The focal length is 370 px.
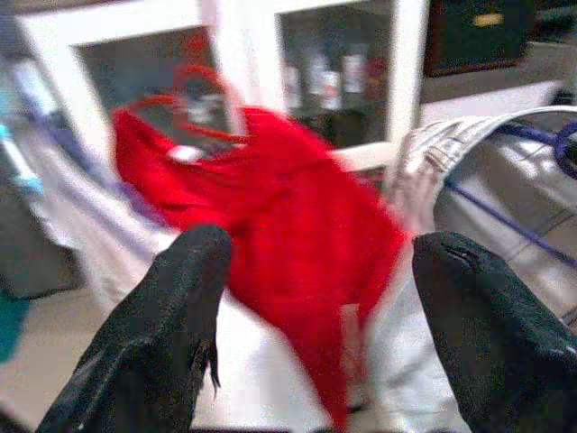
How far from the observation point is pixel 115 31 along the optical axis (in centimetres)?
62.7

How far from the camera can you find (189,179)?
354 mm

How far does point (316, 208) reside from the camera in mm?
312

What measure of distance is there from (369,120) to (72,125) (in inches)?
24.83

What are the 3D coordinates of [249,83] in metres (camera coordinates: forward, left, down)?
(0.740, 0.086, -0.267)

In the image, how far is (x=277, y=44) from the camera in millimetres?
710

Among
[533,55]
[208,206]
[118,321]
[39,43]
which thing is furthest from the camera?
[533,55]

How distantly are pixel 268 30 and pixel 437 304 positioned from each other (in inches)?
27.96

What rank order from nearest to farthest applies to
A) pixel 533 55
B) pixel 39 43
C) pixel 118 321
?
pixel 118 321 → pixel 39 43 → pixel 533 55

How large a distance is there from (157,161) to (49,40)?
455mm

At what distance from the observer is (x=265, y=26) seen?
2.244 feet

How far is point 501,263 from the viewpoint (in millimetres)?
77

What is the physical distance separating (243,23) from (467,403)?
2.367ft

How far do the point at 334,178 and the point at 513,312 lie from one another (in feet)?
0.787

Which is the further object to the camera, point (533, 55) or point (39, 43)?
point (533, 55)

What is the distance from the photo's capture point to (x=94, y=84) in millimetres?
679

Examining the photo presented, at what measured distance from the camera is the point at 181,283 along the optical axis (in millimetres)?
71

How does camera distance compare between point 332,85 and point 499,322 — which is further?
point 332,85

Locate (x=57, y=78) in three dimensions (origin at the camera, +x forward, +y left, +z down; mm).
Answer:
(657, 423, -249)

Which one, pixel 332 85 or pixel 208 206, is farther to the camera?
pixel 332 85

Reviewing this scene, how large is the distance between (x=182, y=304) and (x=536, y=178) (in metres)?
0.324

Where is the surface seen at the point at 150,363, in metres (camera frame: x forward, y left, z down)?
(0.061, 0.024, 0.025)

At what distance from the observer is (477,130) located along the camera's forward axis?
0.285 m
